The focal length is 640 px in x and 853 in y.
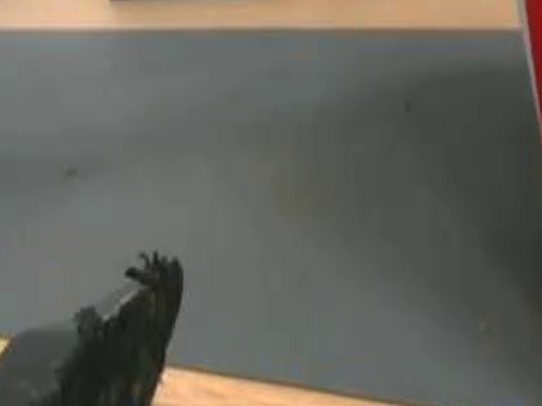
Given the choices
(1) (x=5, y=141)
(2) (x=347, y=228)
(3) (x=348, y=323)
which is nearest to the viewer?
(3) (x=348, y=323)

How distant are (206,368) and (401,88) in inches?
10.22

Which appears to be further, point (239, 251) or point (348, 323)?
point (239, 251)

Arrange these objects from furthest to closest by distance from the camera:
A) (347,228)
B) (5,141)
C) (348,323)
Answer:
(5,141) > (347,228) > (348,323)

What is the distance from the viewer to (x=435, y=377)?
0.224m

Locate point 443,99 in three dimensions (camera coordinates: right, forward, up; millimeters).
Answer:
(117, 426, 53)

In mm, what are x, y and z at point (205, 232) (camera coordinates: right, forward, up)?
(-31, 336, -12)

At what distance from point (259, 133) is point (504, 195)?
173 mm

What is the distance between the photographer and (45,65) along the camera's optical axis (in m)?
0.648

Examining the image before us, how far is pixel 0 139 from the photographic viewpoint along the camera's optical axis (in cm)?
49.8

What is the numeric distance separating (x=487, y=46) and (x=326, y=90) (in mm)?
142

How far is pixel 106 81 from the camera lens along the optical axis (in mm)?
580

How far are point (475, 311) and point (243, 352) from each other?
0.303ft

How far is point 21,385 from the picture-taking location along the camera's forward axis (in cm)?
9.7

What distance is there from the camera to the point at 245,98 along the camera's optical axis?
0.492m

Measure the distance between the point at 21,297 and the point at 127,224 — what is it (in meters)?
0.060

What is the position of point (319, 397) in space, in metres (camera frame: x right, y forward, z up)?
(0.018, 0.231, -0.053)

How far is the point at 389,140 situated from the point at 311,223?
3.51 inches

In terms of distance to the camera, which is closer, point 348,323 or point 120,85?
point 348,323

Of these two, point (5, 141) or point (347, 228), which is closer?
point (347, 228)

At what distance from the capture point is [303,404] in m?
0.231

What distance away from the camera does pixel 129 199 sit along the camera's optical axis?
15.08 inches

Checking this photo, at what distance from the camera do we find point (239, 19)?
0.710m
